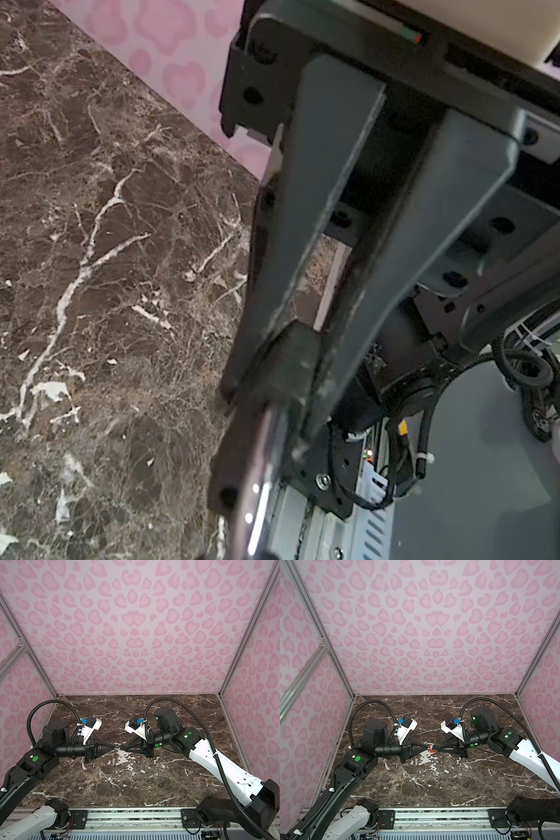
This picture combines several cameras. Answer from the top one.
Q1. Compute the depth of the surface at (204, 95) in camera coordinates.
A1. 0.794 m

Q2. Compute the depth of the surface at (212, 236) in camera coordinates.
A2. 0.633 m

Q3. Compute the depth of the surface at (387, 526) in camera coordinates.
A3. 0.551 m

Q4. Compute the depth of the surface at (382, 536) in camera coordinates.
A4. 0.542 m

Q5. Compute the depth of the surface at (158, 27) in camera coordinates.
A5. 0.759 m

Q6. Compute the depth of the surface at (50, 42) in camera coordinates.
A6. 0.645 m

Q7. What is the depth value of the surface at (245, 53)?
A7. 0.161 m

